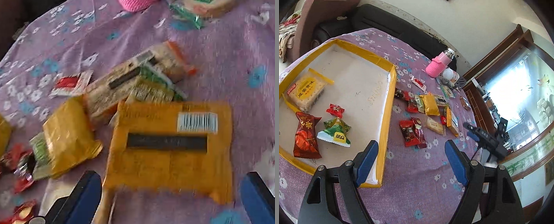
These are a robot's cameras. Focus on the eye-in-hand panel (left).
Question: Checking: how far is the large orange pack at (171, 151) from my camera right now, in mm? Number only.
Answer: 168

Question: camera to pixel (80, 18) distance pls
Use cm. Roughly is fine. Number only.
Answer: 51

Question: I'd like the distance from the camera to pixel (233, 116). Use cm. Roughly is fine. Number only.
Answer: 19

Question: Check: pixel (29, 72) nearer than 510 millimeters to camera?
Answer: Yes

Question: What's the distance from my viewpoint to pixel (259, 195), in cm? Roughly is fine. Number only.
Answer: 9

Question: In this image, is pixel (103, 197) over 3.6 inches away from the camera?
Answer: Yes

